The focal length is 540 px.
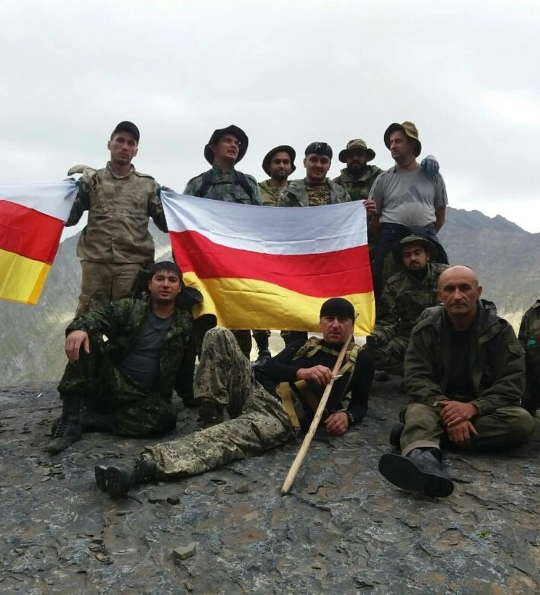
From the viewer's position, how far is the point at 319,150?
891 cm

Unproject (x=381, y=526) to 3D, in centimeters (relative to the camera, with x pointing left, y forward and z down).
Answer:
(-83, 399, 169)

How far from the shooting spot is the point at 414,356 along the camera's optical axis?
5.67 metres

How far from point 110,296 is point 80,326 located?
6.19 ft

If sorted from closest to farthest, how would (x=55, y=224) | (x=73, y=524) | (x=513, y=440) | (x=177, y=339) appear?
1. (x=73, y=524)
2. (x=513, y=440)
3. (x=177, y=339)
4. (x=55, y=224)

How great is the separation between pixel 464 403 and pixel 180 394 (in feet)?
11.2

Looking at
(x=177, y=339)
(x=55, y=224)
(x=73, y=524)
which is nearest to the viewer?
(x=73, y=524)

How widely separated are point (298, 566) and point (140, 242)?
17.4ft

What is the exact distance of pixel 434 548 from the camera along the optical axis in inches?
144

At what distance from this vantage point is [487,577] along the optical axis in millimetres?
3359

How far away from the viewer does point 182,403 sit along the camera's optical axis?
7469 mm

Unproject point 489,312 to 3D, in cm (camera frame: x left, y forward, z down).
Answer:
(-224, 550, 15)

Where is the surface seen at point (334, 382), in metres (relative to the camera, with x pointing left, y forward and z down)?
(-0.70, 5.82, 0.92)

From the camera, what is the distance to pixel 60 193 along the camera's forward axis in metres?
7.65

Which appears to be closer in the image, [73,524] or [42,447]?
[73,524]

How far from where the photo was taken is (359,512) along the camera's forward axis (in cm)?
424

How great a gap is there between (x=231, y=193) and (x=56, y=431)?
14.6 ft

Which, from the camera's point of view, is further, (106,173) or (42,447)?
(106,173)

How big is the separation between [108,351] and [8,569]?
2.89 metres

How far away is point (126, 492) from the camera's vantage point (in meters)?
4.38

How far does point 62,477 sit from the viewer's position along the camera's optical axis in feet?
16.4

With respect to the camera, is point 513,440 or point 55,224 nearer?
point 513,440

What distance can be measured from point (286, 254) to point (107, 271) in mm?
2575
